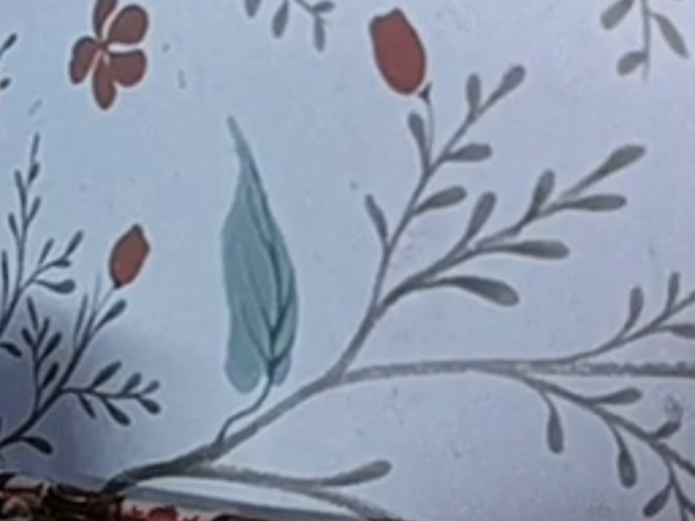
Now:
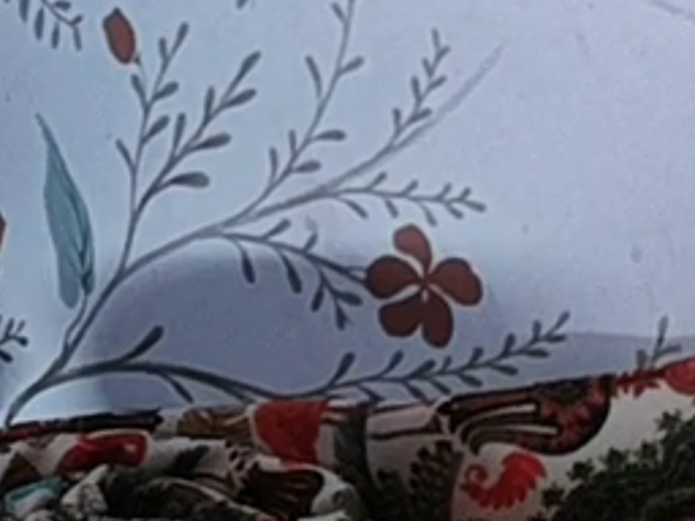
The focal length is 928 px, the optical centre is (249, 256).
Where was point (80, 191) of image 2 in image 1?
[286, 245]
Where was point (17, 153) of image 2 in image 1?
[186, 162]
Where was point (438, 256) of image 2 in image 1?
out of view
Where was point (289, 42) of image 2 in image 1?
out of view
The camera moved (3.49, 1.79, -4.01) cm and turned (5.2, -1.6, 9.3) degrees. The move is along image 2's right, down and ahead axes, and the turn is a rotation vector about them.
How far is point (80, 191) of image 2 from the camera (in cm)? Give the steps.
Same point in image 1: (286, 245)
Lens distortion: small
With the camera's turn undone = (286, 245) rotated by (-5.2, 1.6, -9.3) degrees = (317, 321)
Parallax in x = 317 - 80 = 237 px
Pixels from centre = 317 - 249 = 68 px
Depth = (focal length · move right - pixels from centre · move ahead) / parallax = (928 · 3.49 - 68 · (-4.01)) / 237 = (3238.72 - (-272.68)) / 237 = 3511.4 / 237 = 14.8 cm
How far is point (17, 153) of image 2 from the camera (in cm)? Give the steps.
Same point in image 1: (186, 162)
Lens distortion: small
With the camera's turn undone = (186, 162) rotated by (-5.2, 1.6, -9.3) degrees = (205, 255)
Parallax in x = 205 - 17 = 188 px
Pixels from centre = 205 - 249 = -44 px
Depth = (focal length · move right - pixels from centre · move ahead) / parallax = (928 · 3.49 - (-44) · (-4.01)) / 188 = (3238.72 - 176.44) / 188 = 3062.28 / 188 = 16.3 cm
